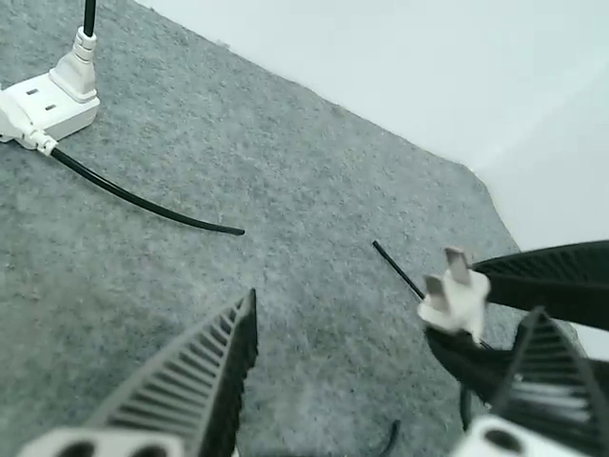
### how far away is the surface at (x=304, y=353) from the surface at (x=363, y=103)
39.2 cm

### Depth estimate for the surface at (x=295, y=342), please.
26.8 cm

### In this image, which is closer: the surface at (x=574, y=183) or the surface at (x=458, y=261)?
The surface at (x=458, y=261)

### Work out which of the surface at (x=343, y=303) and the surface at (x=363, y=103) is closer to the camera.
The surface at (x=343, y=303)

### Depth-wise, the surface at (x=304, y=353) or the surface at (x=335, y=26): which comes first?
The surface at (x=304, y=353)

### The surface at (x=335, y=26) to the surface at (x=343, y=303), how far?
31.5 cm

